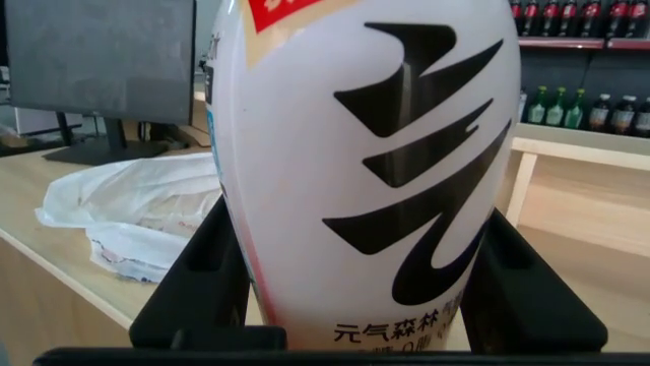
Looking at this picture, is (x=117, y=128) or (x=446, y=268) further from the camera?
(x=117, y=128)

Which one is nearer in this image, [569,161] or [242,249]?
[242,249]

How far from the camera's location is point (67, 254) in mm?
492

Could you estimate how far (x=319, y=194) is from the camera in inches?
2.39

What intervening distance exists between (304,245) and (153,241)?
1.413 feet

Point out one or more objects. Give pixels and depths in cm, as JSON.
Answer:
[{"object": "bottle", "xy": [366, 174], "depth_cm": 5.9}]

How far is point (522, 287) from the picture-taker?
7.5cm

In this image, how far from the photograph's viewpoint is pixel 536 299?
7.2 cm

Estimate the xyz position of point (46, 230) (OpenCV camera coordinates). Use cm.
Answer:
(-45.8, 7.6, 54.6)

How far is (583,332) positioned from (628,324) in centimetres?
45.8

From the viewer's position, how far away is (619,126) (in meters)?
1.622

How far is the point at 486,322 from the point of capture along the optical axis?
0.267 feet

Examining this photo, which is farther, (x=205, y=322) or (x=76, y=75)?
(x=76, y=75)

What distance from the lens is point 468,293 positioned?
9.2cm

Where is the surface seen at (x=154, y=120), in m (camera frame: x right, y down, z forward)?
(-0.407, -0.152, 0.798)

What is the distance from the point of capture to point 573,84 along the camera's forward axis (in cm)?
181.9

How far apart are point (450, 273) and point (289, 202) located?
0.132 feet

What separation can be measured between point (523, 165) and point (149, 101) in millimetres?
790
